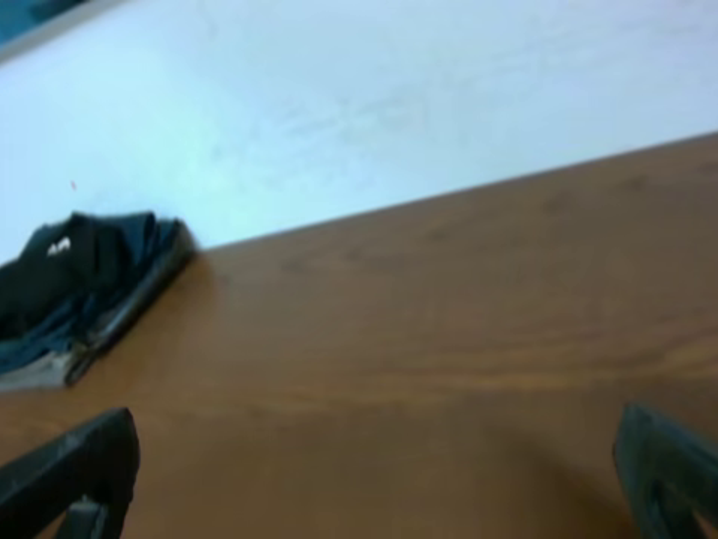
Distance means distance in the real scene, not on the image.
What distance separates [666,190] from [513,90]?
0.195 m

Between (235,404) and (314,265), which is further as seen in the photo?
(314,265)

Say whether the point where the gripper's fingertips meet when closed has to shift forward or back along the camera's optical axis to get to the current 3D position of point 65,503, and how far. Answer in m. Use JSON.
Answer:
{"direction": "back", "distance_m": 0.017}

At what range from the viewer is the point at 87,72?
65.2 centimetres

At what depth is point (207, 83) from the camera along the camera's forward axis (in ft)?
2.043

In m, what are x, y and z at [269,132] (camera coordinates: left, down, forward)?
(0.117, -0.181, 0.645)

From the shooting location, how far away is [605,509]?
0.275 metres

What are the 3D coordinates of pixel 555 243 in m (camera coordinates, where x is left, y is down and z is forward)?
(-0.199, -0.026, 0.483)

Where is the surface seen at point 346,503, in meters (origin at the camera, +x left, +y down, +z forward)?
(0.009, 0.164, 0.341)

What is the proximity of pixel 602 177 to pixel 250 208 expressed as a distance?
0.475 meters

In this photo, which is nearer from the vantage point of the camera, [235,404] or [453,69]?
[235,404]

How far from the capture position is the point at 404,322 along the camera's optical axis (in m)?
0.474

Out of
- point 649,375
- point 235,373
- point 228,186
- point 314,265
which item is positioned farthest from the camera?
point 228,186

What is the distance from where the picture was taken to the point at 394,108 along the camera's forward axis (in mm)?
588

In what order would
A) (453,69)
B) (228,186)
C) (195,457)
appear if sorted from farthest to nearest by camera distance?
(228,186)
(453,69)
(195,457)

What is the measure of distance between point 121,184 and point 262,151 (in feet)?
0.820

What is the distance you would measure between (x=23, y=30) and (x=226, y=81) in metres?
0.301

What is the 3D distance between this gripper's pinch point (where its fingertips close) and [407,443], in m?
0.285

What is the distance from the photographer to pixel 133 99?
0.660 meters

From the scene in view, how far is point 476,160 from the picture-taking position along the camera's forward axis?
606 mm

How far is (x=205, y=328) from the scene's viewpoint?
60.1 cm

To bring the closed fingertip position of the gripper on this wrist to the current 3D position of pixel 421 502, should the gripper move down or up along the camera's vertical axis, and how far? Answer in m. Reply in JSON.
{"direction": "down", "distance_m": 0.120}

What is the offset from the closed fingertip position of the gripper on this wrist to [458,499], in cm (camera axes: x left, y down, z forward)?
(-6.2, 11.5, 21.9)

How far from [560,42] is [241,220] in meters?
0.488

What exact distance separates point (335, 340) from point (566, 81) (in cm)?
37.9

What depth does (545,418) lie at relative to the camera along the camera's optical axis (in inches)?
13.20

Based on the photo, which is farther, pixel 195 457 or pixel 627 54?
pixel 627 54
